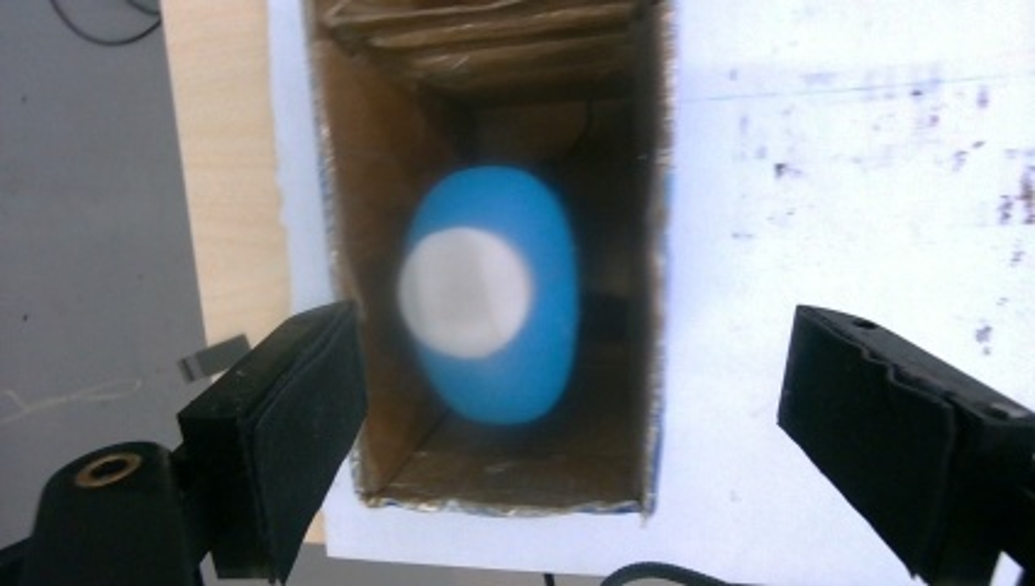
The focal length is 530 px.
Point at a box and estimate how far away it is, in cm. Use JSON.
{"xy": [462, 84], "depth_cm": 24.2}
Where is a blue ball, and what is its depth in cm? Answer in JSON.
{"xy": [489, 274], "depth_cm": 13.0}
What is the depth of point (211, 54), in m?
0.35
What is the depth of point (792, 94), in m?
0.29
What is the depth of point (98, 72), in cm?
105.7
